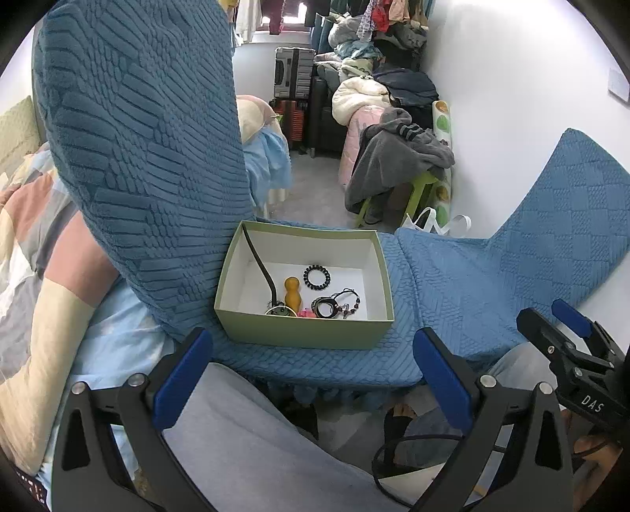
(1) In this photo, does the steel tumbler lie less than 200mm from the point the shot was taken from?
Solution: steel tumbler not found
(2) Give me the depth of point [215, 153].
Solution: roughly 326mm
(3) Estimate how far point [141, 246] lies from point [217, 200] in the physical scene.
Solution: roughly 182mm
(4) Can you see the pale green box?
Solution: yes
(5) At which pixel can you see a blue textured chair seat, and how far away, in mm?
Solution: [429, 288], 484mm
